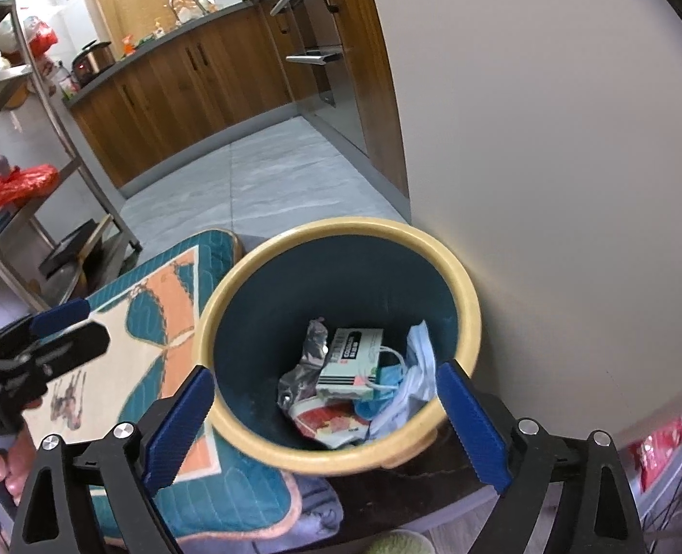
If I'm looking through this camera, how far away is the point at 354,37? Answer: About 0.443 m from the camera.
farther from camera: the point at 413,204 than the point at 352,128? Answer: no
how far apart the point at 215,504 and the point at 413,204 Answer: About 0.348 m.
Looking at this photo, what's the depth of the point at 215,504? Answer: Roughly 0.175 m.
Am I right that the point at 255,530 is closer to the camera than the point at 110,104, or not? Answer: yes
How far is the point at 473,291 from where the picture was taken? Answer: The point at 473,291 sits about 0.228 m away.
